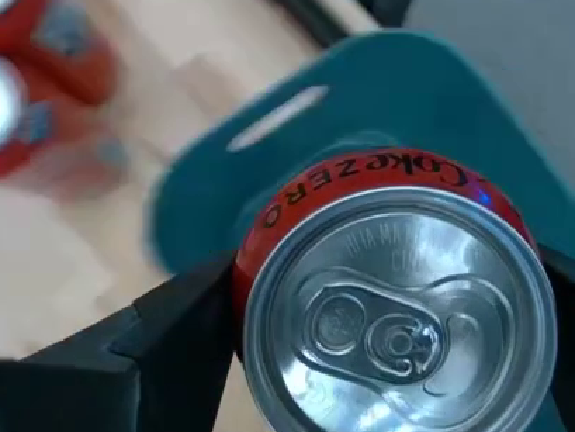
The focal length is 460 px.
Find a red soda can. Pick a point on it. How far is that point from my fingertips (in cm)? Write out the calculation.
Where the fingertips would meet: pixel (374, 270), depth: about 10.9 cm
Red soda can: pixel (395, 314), depth: about 8.1 cm
Ahead = object depth - fingertip depth = 8.1 - 10.9 = -2.8 cm
Right of the fingertips: about 0.1 cm
Down from the fingertips: about 0.3 cm
Total distance = sqrt(ahead^2 + right^2 + down^2) = sqrt((-2.8)^2 + 0.1^2 + 0.3^2) = 2.8 cm
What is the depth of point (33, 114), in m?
0.223
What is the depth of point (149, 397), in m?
0.064
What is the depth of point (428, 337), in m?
0.081
